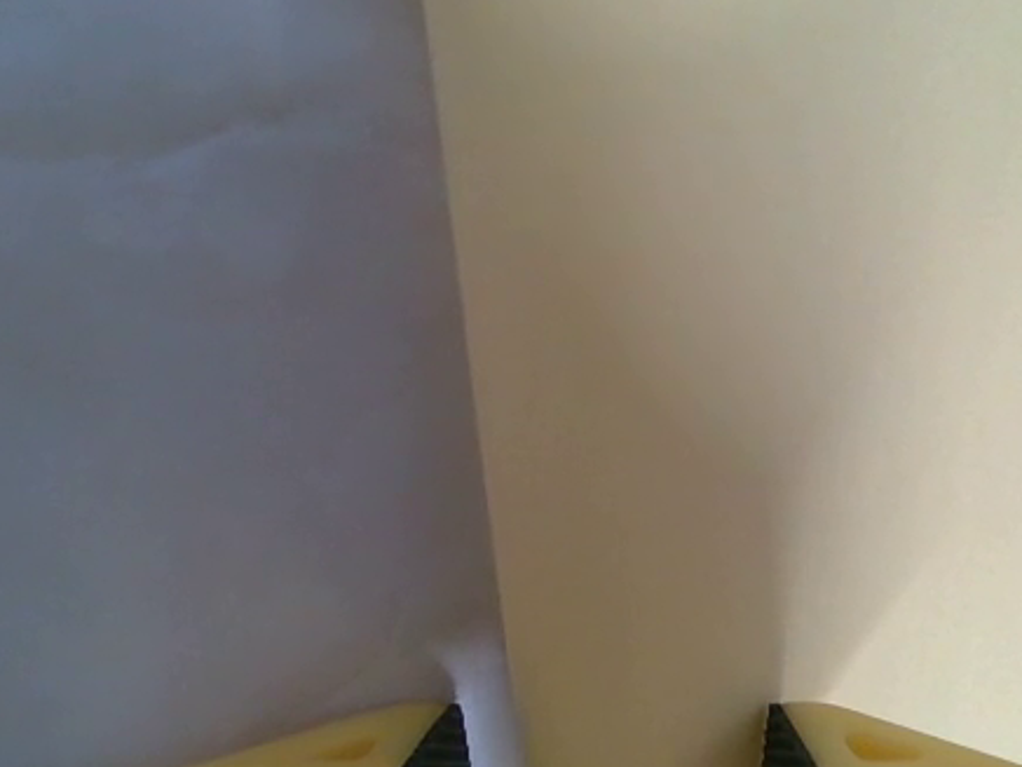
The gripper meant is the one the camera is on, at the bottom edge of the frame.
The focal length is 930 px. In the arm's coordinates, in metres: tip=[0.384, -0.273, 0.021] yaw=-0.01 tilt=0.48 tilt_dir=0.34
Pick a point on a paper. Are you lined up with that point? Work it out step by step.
Paper: at (807, 303)
Spot straight below the gripper: (588, 713)
Offset right in the image ~ 0.024 m
Offset up in the image ~ 0.043 m
Image right, in the arm's axes = (cos(yaw), sin(yaw)) = (cos(-0.01), sin(-0.01)) = (1.000, -0.010)
Image up, in the arm's axes = (-sin(yaw), cos(yaw)) = (0.010, 1.000)
Move = offset right * image right + offset up * image up = 0.024 * (1.000, -0.010) + 0.043 * (0.010, 1.000) = (0.024, 0.043) m
Target = tip + move = (0.384, -0.273) + (0.024, 0.043) = (0.408, -0.230) m
Distance to move = sqrt(0.024**2 + 0.043**2) = 0.049 m
Lined up (within 0.02 m)? 0.049 >= 0.02, so no
